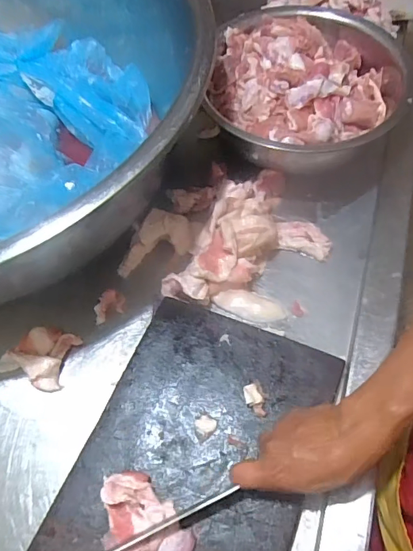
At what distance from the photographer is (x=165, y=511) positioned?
1.599ft

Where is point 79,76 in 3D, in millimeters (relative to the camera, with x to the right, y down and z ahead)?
(-218, -342, 774)

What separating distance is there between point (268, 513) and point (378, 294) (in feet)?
1.026

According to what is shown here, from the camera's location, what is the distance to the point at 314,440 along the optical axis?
42.5cm

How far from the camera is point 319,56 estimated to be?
71.5 cm

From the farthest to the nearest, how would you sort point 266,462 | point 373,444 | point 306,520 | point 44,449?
point 44,449
point 306,520
point 266,462
point 373,444

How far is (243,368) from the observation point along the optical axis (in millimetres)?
563

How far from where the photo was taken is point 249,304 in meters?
0.628

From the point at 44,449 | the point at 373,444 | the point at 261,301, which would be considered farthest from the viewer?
the point at 261,301

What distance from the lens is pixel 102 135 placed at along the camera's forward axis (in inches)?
29.98

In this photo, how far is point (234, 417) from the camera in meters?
0.532

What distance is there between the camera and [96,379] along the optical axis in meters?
0.594

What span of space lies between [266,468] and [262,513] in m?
0.079

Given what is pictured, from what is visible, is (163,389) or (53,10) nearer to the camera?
(163,389)

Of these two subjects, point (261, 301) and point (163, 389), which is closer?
point (163, 389)

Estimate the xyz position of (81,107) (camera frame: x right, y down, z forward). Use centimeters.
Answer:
(-21.2, -28.6, 77.0)

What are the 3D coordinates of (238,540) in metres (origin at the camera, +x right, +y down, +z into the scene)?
(0.034, 0.280, 0.476)

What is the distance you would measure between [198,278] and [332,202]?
0.910 feet

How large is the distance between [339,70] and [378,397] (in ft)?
1.674

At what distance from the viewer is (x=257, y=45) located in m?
0.707

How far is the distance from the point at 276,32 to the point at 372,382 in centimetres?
58.2

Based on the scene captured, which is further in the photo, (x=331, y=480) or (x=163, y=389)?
(x=163, y=389)

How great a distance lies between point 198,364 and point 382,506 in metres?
0.278
